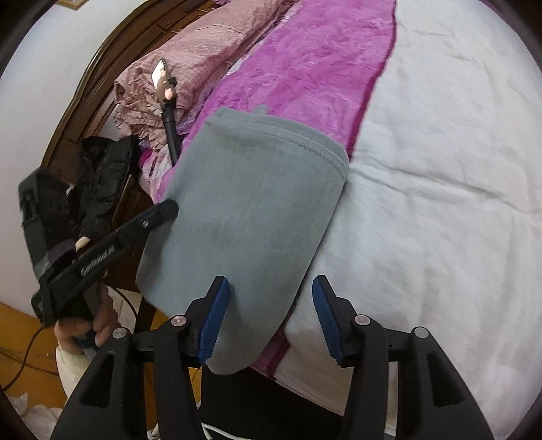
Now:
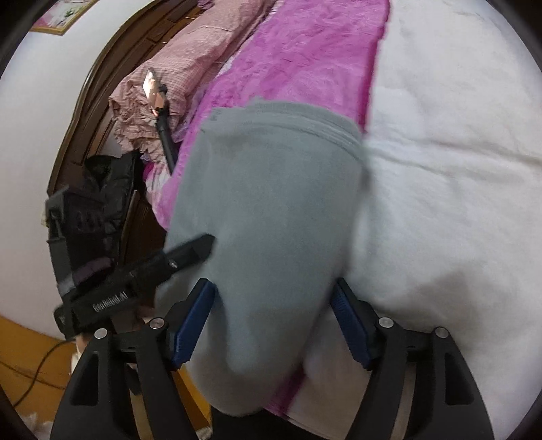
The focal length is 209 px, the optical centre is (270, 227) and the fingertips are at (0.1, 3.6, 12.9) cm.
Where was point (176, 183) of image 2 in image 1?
[175, 173]
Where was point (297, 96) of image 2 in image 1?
[302, 116]
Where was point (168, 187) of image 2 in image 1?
[169, 175]
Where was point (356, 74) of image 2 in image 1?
[352, 107]
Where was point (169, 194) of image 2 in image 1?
[168, 182]
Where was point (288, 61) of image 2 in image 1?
[296, 79]
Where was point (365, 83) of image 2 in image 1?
[358, 116]
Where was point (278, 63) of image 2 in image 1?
[287, 79]
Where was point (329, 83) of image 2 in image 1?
[330, 109]
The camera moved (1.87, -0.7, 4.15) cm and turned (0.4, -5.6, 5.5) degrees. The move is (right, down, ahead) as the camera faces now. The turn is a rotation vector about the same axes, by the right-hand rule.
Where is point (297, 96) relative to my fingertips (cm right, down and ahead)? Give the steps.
Match in image 1: (302, 116)
Lens distortion: too large to triangulate
Estimated depth ≈ 15.8 cm
Right of the camera ≈ 2.4 cm
Down from the camera ≈ -11.6 cm
Offset = (right, down, depth) − fingertips = (2.4, -11.6, 15.8) − (0.1, 3.6, 12.9) = (2.3, -15.2, 2.9) cm
Would the fingertips close on that exact spot? no
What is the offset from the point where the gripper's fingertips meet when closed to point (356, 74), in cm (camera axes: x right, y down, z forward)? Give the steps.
Match in image 1: (352, 107)
Lens distortion: too large to triangulate
Estimated depth ≈ 11.7 cm
Right of the camera ≈ 6.5 cm
Down from the camera ≈ -11.6 cm
Offset = (right, down, depth) − fingertips = (6.5, -11.6, 11.7) − (0.1, 3.6, 12.9) = (6.4, -15.2, -1.2) cm
Would the fingertips close on that exact spot? no
